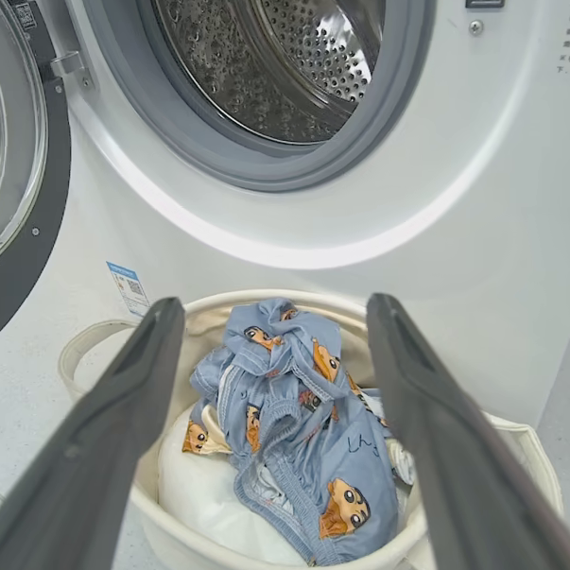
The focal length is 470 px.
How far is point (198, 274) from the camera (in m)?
0.60
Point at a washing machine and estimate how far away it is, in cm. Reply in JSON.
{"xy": [258, 170], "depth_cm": 46.7}
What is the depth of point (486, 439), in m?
0.07
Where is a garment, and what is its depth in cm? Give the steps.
Pixel: (303, 432)
Endpoints: (231, 463), (365, 401)
Size in the image = √((365 − 231)² + (463 − 401)²) = 148 px
Actual size ≈ 13.0 cm
Depth = focal length × actual size / size in the image = 470 × 13.0 / 148 = 41.3 cm
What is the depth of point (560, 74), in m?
0.26
